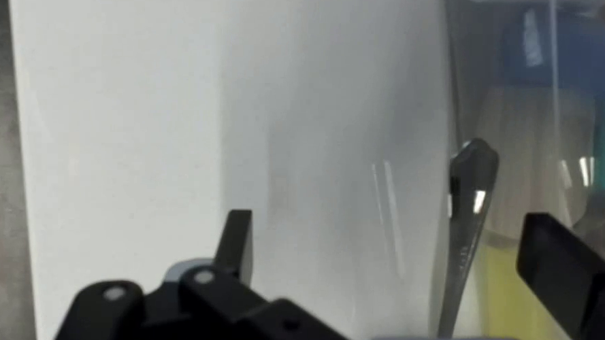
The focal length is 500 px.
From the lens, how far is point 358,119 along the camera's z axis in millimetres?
206

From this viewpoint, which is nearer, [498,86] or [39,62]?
[39,62]

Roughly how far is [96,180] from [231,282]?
0.09m

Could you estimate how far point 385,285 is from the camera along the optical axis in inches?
8.95

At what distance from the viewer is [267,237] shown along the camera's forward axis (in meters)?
0.20

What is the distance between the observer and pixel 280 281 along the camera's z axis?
210mm

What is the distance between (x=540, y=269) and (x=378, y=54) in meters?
0.10

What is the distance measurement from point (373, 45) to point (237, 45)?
5.5 centimetres

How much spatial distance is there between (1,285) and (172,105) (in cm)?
100.5

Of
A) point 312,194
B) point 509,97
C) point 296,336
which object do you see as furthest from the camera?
point 509,97

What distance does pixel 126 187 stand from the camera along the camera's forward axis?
180mm

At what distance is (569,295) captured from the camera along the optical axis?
13.4cm

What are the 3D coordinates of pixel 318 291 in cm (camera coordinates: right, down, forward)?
(0.7, 5.3, 21.7)

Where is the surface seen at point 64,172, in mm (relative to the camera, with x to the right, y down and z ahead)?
(-83, 1, 172)

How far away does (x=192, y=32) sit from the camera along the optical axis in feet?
0.58

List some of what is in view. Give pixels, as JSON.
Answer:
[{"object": "handle", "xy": [469, 210]}]

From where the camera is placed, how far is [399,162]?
217mm

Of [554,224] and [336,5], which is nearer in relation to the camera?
[554,224]
